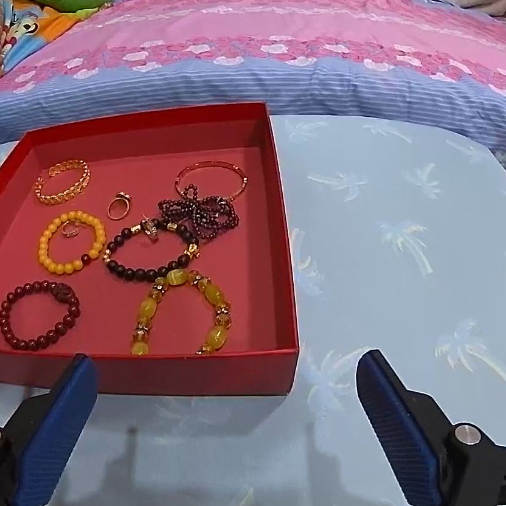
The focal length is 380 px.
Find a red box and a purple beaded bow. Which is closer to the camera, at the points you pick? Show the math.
Red box: pixel (135, 154), depth ~ 34.9 cm
Purple beaded bow: pixel (213, 214), depth ~ 28.2 cm
Compare the depths: 28.2 < 34.9
Closer to the camera: purple beaded bow
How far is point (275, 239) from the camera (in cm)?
25.3
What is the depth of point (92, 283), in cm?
25.3
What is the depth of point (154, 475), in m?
0.169
